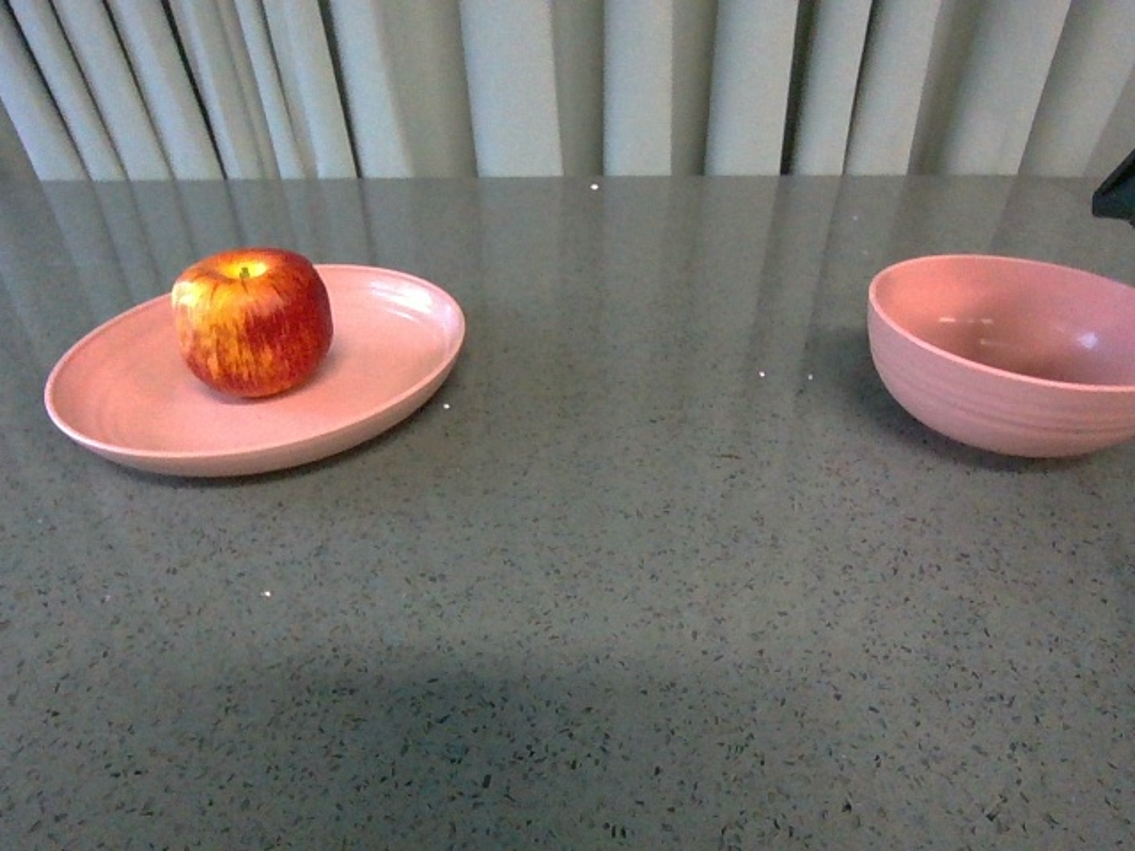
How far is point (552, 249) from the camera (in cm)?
55.7
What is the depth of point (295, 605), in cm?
24.6
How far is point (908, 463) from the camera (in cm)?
31.2
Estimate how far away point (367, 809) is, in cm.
18.8
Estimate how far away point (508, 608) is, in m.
0.245
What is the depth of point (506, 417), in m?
0.343
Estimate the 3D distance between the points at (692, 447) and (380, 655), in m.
0.166
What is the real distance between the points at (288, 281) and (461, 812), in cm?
24.0
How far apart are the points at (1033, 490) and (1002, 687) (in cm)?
11.5
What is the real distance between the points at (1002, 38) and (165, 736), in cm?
79.0
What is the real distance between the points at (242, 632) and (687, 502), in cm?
17.5
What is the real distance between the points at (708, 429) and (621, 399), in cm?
5.0
